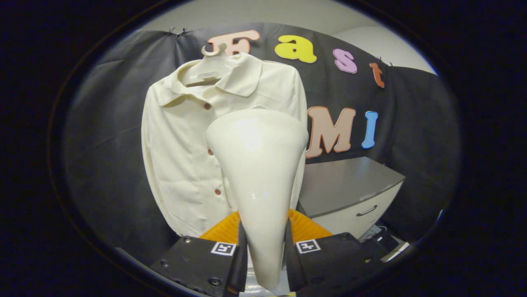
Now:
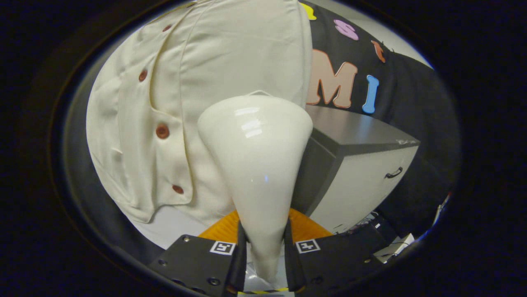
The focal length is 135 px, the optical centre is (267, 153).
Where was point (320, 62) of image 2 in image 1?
[321, 118]
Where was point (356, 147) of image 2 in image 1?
[323, 213]
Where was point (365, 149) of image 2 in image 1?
[331, 212]
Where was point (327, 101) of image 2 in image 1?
[328, 151]
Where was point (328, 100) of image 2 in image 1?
[329, 149]
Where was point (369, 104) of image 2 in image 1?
[368, 140]
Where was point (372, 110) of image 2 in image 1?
[372, 144]
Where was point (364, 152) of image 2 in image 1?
[331, 212]
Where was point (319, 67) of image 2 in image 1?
[320, 123]
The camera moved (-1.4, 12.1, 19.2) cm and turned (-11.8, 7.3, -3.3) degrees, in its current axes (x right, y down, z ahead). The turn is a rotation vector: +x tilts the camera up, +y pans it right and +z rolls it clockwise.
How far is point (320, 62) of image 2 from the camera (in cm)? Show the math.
Same point in image 1: (321, 118)
Lens distortion: too large to triangulate
Depth: about 40.8 cm
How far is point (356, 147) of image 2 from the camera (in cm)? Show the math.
Same point in image 1: (323, 213)
Lens distortion: too large to triangulate
Depth: about 13.6 cm
